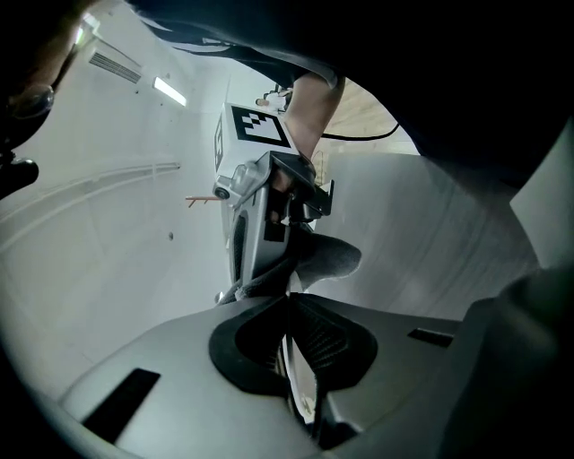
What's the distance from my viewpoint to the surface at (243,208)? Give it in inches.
Roughly 5.4 inches.
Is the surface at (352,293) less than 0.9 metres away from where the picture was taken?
yes
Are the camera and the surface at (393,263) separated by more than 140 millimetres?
yes
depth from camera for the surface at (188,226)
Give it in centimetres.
The surface at (188,226) sits about 384.0 centimetres away.
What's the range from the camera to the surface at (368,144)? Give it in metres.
1.206 metres or so.
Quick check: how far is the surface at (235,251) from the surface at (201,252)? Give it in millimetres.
Roughly 5166 millimetres in a straight line.
